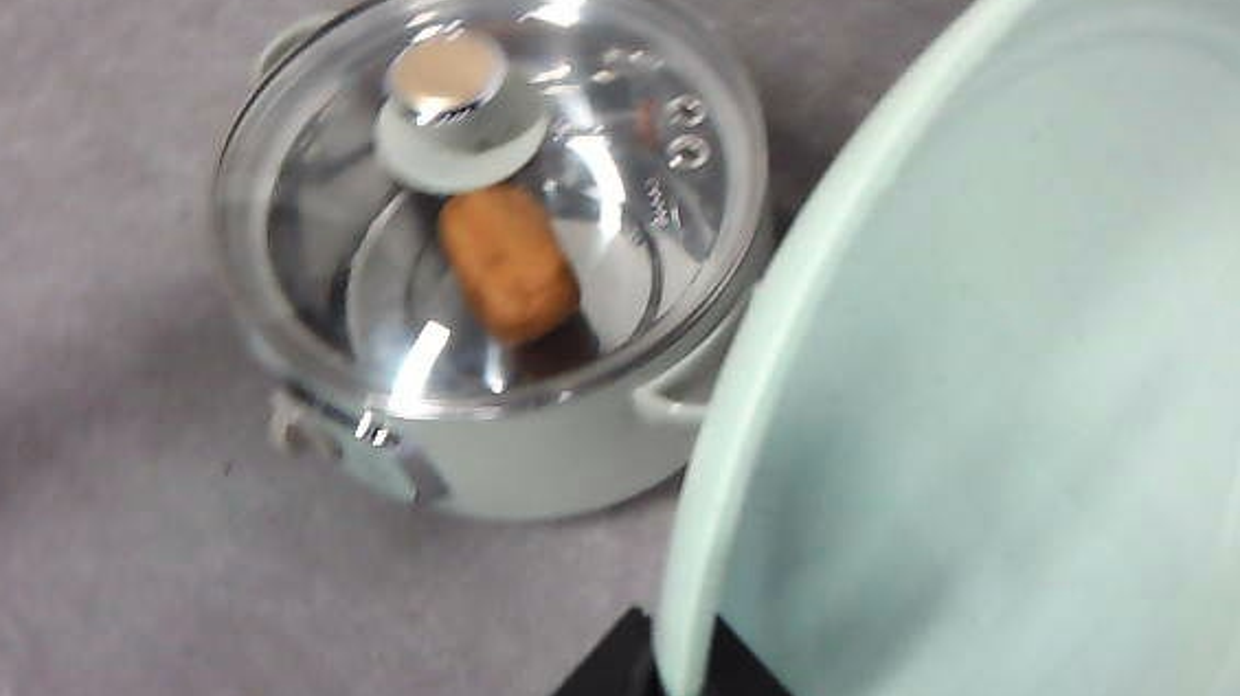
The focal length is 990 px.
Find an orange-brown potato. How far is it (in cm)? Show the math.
Pixel: (514, 275)
Opposite edges: (461, 282), (555, 240)
Span in pixels = √((555 − 461)² + (282 − 240)²) = 103 px
True span ≈ 4.8 cm
Depth = focal length × true span / span in pixels = 990 × 4.8 / 103 = 46.1 cm
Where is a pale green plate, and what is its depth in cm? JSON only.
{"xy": [1017, 503], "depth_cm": 16.4}
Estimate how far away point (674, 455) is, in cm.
45.4
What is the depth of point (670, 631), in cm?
10.2
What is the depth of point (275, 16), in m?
0.677
